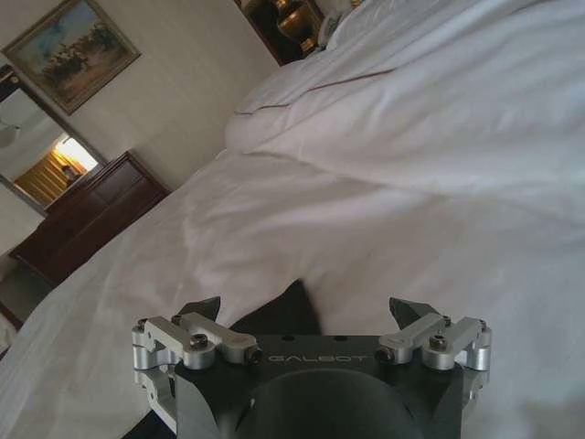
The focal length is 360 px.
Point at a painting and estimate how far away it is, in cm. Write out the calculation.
Location: (74, 50)
Endpoints: (34, 84), (110, 19)
Apparent span = √((110 - 34)² + (84 - 19)²) = 100 px
Actual span ≈ 81.1 cm
Distance from the camera = focal length × actual span / apparent span = 360 × 81.1 / 100 = 292.0 cm
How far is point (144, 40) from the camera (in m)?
3.064
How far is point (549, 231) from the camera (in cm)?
23.8
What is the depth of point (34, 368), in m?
0.761
